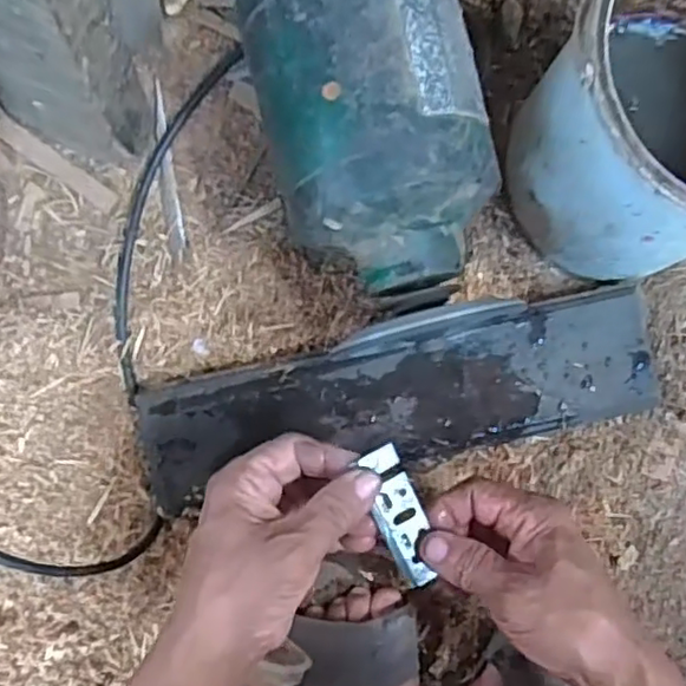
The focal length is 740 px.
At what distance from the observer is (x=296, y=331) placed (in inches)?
22.19

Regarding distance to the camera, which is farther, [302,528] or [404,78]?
[404,78]

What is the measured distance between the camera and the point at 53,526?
56.8 centimetres

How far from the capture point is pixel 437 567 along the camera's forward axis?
15.38 inches

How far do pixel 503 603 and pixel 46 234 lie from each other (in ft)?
1.413

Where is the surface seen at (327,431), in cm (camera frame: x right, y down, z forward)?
(-1.0, 6.6, 53.5)

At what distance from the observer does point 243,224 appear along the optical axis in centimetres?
58.4

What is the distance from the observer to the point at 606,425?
56.5 cm

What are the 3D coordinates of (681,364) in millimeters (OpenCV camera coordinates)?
(274, 17, 573)

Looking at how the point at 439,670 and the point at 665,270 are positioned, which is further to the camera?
the point at 665,270

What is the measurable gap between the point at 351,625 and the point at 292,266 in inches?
10.74

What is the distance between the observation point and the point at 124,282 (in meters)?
0.575

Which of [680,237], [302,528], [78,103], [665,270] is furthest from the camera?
[665,270]

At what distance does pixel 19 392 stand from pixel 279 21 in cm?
32.8

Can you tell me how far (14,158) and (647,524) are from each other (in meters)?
0.556

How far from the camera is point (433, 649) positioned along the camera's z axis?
535 millimetres

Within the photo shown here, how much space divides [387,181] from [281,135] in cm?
7.4

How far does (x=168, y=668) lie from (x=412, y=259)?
0.251 m

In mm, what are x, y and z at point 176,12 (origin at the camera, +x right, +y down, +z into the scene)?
(-122, -244, 601)

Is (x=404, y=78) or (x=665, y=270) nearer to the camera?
(x=404, y=78)

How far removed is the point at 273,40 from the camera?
16.70 inches

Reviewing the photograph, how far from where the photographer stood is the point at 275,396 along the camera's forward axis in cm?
52.6

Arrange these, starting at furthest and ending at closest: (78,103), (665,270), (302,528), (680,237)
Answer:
1. (665,270)
2. (78,103)
3. (680,237)
4. (302,528)
